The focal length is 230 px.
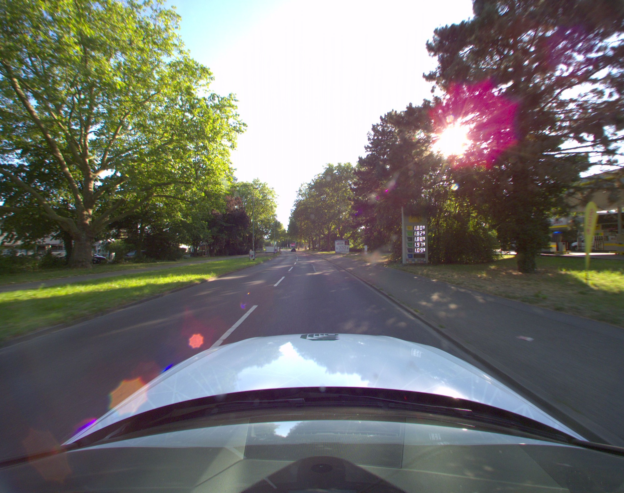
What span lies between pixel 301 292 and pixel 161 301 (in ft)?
13.9

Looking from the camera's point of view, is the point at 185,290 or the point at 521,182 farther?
the point at 521,182

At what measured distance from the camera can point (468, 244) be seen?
14.7 m

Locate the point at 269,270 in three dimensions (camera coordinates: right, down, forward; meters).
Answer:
(-3.23, 1.76, 16.14)

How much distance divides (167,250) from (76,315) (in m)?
26.7

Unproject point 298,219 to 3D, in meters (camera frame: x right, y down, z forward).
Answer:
(-5.10, -7.10, 66.06)

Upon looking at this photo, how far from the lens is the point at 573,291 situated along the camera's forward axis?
6.17m

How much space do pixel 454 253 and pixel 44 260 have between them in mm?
29017

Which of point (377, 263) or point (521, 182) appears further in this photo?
point (377, 263)

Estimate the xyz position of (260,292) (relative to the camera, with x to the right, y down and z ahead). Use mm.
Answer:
(-1943, 1609, 8077)

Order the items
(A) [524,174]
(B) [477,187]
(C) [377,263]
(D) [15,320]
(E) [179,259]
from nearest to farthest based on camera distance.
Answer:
(D) [15,320] < (A) [524,174] < (B) [477,187] < (C) [377,263] < (E) [179,259]

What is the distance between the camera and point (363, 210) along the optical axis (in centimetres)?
2941

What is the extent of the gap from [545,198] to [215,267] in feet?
65.7

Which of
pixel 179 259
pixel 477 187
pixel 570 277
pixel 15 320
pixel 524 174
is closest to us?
pixel 15 320

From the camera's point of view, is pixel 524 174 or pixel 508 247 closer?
pixel 524 174

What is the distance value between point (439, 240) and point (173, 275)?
54.9 ft

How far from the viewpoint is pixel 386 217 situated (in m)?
20.0

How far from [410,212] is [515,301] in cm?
1058

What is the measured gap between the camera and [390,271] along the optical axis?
541 inches

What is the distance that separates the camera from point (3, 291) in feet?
28.2

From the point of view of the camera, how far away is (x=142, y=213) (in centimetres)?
2552

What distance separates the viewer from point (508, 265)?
12845 mm

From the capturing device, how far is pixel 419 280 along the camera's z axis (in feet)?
32.1
